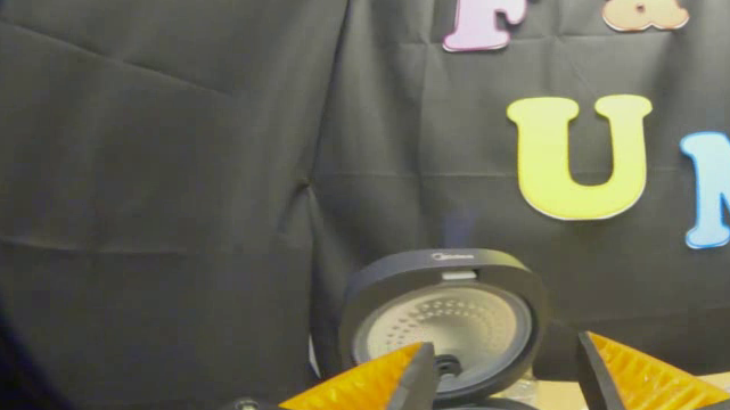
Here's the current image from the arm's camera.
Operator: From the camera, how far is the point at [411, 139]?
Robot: About 93 centimeters
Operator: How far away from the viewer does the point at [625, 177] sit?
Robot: About 64 centimeters
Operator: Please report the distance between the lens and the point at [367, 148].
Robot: About 99 centimeters
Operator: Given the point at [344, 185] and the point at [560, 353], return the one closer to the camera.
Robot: The point at [560, 353]
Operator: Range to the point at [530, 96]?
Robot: About 79 centimeters
